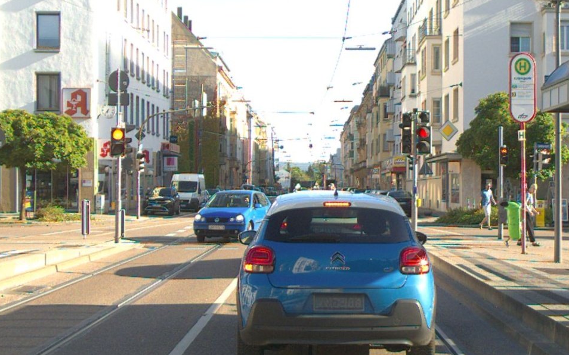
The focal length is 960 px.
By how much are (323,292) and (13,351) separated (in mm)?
3334

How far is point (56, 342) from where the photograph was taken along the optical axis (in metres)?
9.84

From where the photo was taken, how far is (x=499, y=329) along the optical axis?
10.5m

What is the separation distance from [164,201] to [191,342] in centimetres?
4654

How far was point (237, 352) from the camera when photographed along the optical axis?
29.9 ft

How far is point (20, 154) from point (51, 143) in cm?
142

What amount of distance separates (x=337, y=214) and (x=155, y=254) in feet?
50.3

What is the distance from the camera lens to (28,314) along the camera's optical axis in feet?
39.7

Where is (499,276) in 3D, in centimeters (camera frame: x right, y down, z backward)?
(296, 130, -1310)

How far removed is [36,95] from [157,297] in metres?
41.3

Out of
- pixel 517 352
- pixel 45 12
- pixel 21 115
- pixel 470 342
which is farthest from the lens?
pixel 45 12

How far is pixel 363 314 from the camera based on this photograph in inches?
302

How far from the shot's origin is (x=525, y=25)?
172 ft

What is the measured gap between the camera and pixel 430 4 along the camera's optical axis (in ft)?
220

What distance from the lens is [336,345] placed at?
778cm

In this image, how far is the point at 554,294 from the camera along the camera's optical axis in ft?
35.8

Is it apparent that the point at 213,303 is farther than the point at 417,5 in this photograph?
No

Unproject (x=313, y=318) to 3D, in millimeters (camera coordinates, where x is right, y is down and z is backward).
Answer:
(229, 1070, -7617)

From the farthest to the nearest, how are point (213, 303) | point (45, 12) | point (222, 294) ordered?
point (45, 12) > point (222, 294) > point (213, 303)

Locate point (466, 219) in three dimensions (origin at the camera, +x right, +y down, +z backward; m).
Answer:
(8.33, 1.84, -43.60)

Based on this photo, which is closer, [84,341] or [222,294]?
[84,341]

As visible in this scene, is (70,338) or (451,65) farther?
(451,65)

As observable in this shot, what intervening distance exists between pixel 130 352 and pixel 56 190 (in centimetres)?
5426
